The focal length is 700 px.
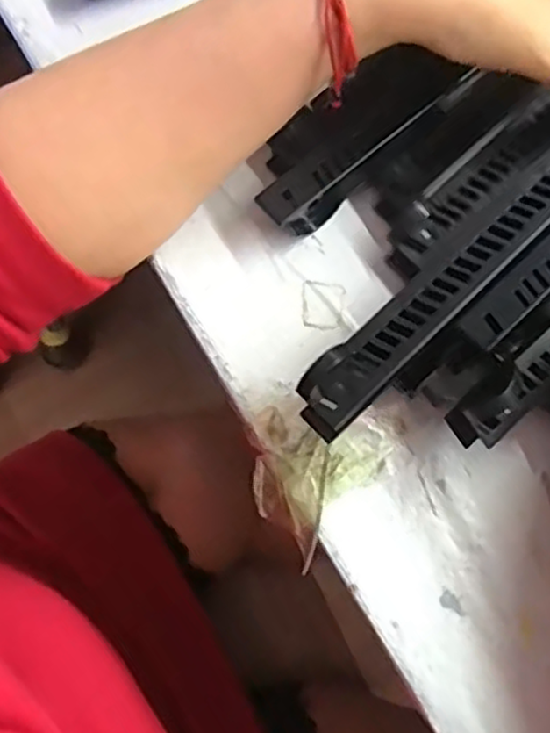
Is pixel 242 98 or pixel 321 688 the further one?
pixel 321 688

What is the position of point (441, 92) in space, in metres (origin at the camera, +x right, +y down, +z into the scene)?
(0.075, -0.123, 0.307)

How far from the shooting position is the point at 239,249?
1.039 feet

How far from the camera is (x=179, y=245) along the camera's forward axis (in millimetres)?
316

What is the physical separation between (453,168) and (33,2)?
0.22 metres

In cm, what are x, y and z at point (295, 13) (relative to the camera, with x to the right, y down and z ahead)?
(0.8, -12.6, 24.6)

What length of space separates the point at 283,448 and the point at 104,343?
82.8 cm

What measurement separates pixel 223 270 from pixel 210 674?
30.0 centimetres

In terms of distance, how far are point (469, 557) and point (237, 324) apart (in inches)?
5.45

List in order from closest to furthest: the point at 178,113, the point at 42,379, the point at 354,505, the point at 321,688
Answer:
the point at 178,113
the point at 354,505
the point at 321,688
the point at 42,379

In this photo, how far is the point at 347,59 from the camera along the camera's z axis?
0.26m

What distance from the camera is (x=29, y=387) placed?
107.0cm

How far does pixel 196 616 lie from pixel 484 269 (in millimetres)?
336

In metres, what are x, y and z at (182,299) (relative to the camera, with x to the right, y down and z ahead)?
(-0.040, -0.030, 0.311)

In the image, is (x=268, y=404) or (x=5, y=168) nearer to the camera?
(x=5, y=168)

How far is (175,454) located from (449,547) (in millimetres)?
275

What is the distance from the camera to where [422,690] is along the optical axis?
0.905 ft

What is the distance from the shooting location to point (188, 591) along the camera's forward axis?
1.651ft

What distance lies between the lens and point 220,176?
292mm

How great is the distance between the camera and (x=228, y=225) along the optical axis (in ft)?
1.05

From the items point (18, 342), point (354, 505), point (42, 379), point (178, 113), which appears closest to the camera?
point (178, 113)

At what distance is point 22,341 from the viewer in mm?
319

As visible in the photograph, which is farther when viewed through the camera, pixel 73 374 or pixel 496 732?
pixel 73 374
